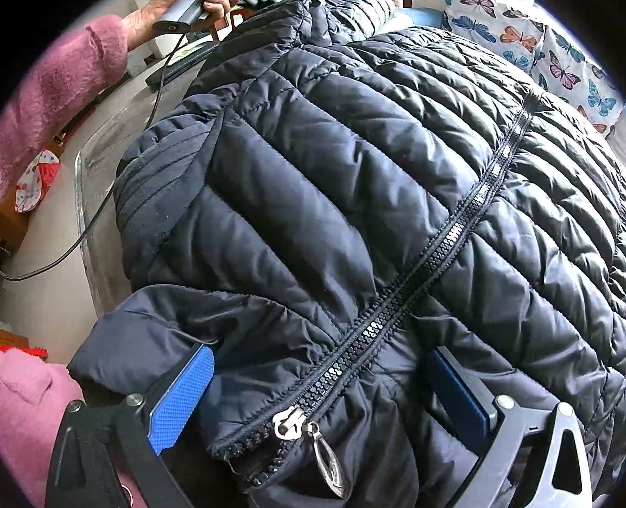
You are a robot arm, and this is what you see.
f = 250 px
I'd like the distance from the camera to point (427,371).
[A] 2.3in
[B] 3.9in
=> B
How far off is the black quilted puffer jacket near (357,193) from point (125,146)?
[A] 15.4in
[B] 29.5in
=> A
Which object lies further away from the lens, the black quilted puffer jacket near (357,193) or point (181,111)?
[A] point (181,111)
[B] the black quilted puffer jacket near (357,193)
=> A
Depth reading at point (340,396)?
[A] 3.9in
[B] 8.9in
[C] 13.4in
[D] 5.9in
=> A
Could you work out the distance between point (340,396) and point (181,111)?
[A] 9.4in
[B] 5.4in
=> A
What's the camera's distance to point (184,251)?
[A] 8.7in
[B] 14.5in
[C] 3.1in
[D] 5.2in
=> D
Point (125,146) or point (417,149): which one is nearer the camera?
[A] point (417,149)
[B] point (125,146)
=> A
